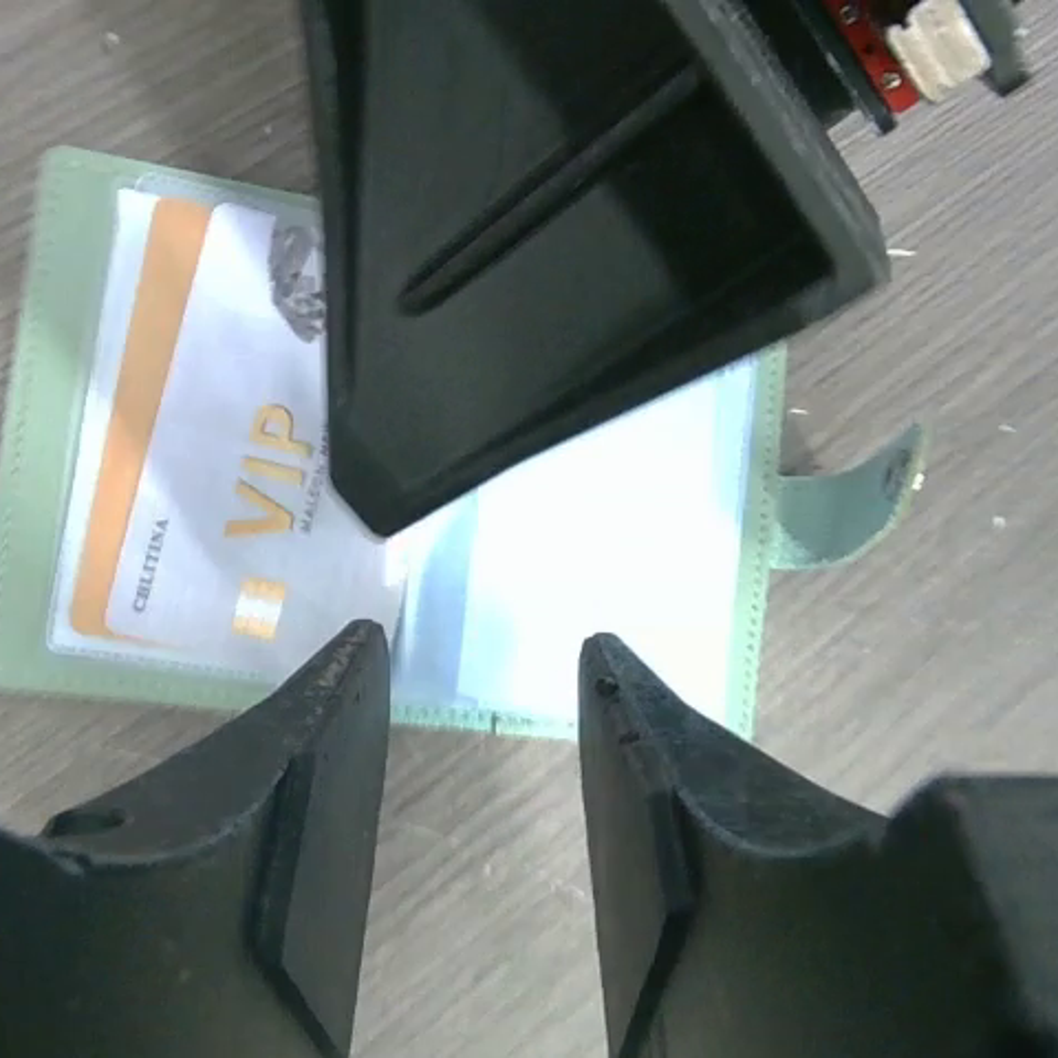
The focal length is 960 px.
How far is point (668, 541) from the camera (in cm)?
20.9
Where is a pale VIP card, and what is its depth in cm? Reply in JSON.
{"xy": [232, 563], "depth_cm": 19.1}
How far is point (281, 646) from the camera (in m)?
0.191
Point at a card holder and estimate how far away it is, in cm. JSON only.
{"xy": [803, 523], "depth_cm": 21.7}
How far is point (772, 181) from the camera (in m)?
0.089
